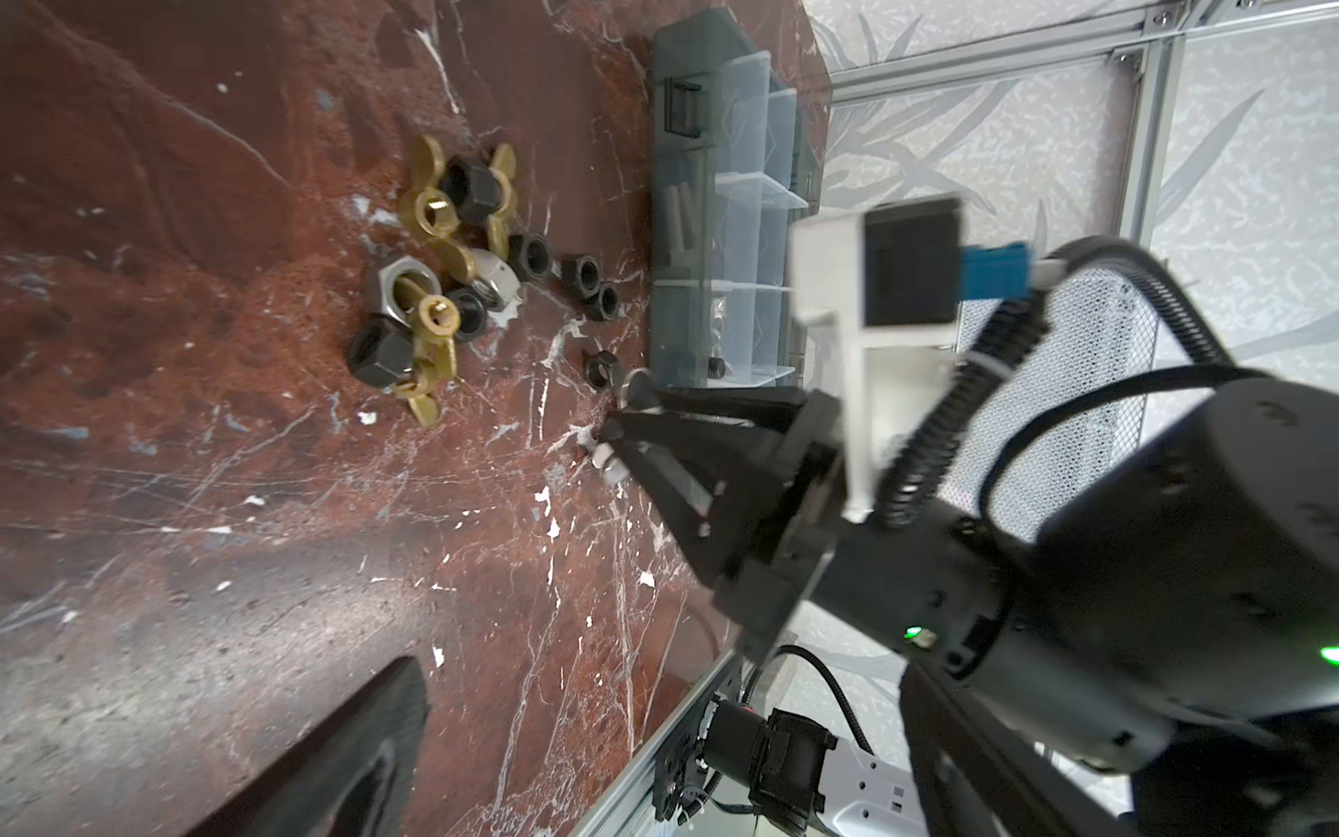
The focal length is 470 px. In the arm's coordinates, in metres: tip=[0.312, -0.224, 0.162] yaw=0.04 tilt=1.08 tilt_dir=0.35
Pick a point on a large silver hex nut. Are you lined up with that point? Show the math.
Large silver hex nut: at (402, 280)
Going straight down, the gripper lands at: (304, 527)
Gap right in the image ~ 0.036 m
Gap up in the image ~ 0.081 m
Image right, in the arm's axes = (cos(yaw), sin(yaw)) = (cos(0.04), sin(0.04)) = (0.999, 0.040)
Image up, in the arm's axes = (-sin(yaw), cos(yaw)) = (-0.040, 0.999)
Move = gap right * image right + gap up * image up = 0.036 * (0.999, 0.040) + 0.081 * (-0.040, 0.999) = (0.033, 0.082) m
Goal = tip + move = (0.312, -0.224) + (0.033, 0.082) = (0.345, -0.142) m
Distance to move = sqrt(0.033**2 + 0.082**2) = 0.088 m
Lined up (within 0.02 m)? 0.088 >= 0.02, so no
